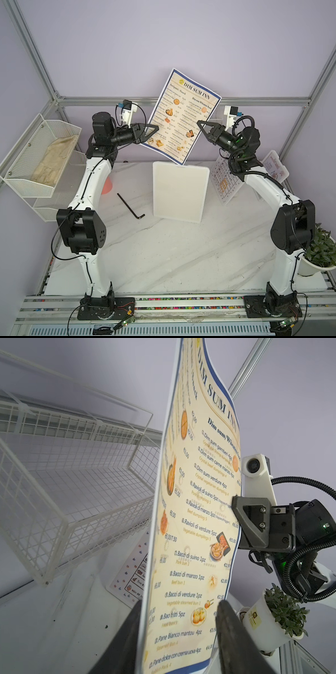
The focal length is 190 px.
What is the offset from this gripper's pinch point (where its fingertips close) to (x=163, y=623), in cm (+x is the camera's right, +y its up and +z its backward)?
(-1.2, -3.6, -5.3)

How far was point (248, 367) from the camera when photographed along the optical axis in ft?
2.109

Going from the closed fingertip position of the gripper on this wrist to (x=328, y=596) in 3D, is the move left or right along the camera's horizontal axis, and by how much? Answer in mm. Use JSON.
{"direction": "right", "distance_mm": 269}

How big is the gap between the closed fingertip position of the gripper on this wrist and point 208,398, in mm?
162

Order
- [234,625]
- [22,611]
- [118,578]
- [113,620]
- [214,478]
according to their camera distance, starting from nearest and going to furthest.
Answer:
[234,625] → [214,478] → [22,611] → [113,620] → [118,578]

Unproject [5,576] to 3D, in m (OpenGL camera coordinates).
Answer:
(-0.325, -0.134, -0.415)

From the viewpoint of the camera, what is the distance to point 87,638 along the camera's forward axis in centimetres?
44.4

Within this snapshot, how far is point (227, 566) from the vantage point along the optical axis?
222 millimetres

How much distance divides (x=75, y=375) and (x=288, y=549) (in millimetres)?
350

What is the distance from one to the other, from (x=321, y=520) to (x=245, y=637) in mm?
298

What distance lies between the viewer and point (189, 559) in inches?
6.83

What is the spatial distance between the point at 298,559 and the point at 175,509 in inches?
10.76

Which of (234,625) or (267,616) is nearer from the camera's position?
(234,625)

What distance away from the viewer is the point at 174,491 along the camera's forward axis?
14.5cm

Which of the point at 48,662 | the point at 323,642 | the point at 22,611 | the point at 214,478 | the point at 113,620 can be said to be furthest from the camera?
the point at 323,642

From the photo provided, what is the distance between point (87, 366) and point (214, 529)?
25.8 centimetres

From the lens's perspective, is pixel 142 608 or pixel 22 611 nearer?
pixel 142 608

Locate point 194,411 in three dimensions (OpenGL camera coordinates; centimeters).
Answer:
(2.3, 7.3, -15.4)

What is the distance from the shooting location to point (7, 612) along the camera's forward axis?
41.3 cm

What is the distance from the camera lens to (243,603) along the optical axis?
0.829m

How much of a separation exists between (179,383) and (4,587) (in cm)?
52.6

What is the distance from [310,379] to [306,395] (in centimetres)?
4.5

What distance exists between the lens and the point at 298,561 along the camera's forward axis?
0.982ft

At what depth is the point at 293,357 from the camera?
589 millimetres

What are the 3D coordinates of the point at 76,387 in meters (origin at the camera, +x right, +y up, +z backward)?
(-0.122, 0.151, -0.266)

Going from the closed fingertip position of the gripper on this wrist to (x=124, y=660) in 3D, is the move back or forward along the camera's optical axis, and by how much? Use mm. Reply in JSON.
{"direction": "back", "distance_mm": 32}

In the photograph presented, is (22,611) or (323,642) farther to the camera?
(323,642)
